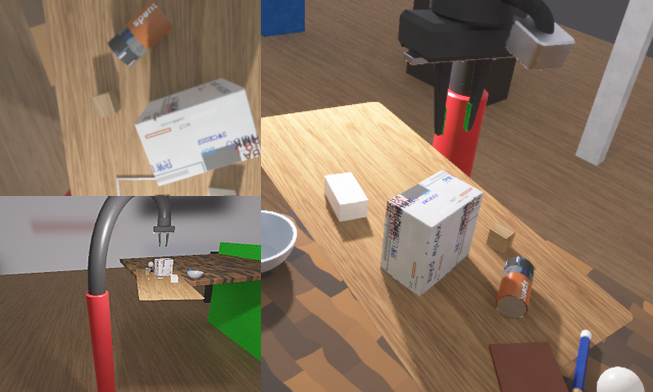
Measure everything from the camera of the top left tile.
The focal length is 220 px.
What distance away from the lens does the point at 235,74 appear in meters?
0.24

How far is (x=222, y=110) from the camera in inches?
6.21

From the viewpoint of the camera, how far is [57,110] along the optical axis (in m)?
1.24

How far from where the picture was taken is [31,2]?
27.4cm
